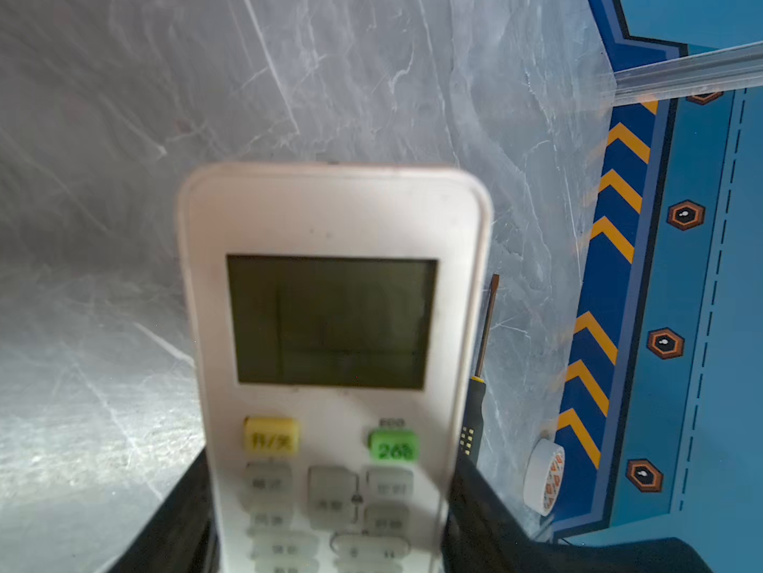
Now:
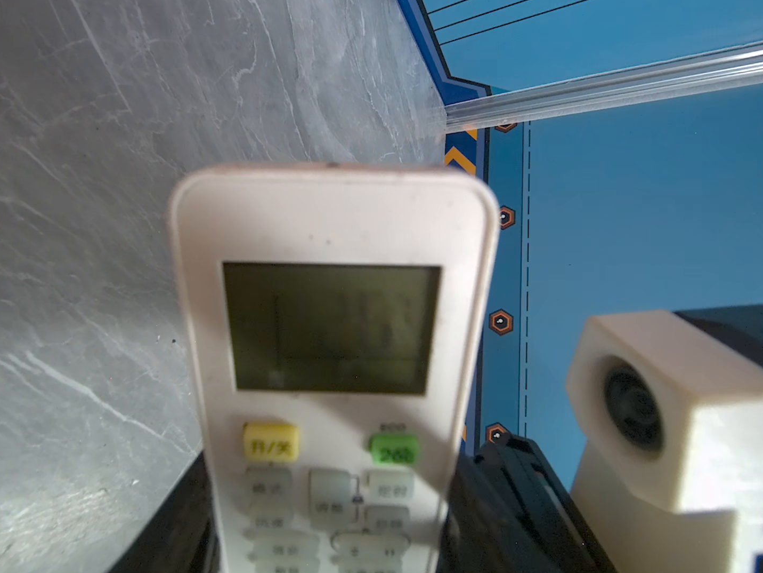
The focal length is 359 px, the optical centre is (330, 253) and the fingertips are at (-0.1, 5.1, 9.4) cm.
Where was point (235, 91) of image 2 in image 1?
[391, 97]
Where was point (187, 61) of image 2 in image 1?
[349, 73]
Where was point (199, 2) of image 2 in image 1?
[363, 6]
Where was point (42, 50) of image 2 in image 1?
[233, 86]
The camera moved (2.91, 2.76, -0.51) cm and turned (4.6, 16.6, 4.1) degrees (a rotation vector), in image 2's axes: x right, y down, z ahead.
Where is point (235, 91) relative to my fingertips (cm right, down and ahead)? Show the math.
Same point in image 1: (391, 97)
Lens distortion: small
Without the rotation = (391, 97) rotated by (-4.6, -16.6, -4.1) degrees = (276, 131)
Shift in x = 276 - 235 = 41 px
Pixels from centre = 276 - 330 = -54 px
Depth = (focal length * move right - pixels from centre * move ahead) / shift = (359 * 2.91 - (-54) * (-0.51)) / 41 = (1044.69 - 27.54) / 41 = 1017.15 / 41 = 24.8 cm
Right of the camera ~ -6.6 cm
Down from the camera ~ -10.5 cm
From the fingertips = (right, down, depth) - fingertips = (-6.6, -10.5, 24.8) - (-0.1, 5.1, 9.4) = (-6.5, -15.6, 15.4) cm
Is that point where the fingertips would close? no
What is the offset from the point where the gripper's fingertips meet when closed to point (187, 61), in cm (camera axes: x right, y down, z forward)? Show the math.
Same point in image 1: (349, 73)
Lens distortion: small
Without the rotation = (349, 73) rotated by (-4.6, -16.6, -4.1) degrees = (233, 106)
Shift in x = 233 - 187 = 46 px
Pixels from centre = 233 - 330 = -97 px
Depth = (focal length * move right - pixels from centre * move ahead) / shift = (359 * 2.91 - (-97) * (-0.51)) / 46 = (1044.69 - 49.47) / 46 = 995.22 / 46 = 21.6 cm
Right of the camera ~ -8.6 cm
Down from the camera ~ -10.7 cm
From the fingertips = (right, down, depth) - fingertips = (-8.6, -10.7, 21.6) - (-0.1, 5.1, 9.4) = (-8.5, -15.8, 12.2) cm
Is that point where the fingertips would close? no
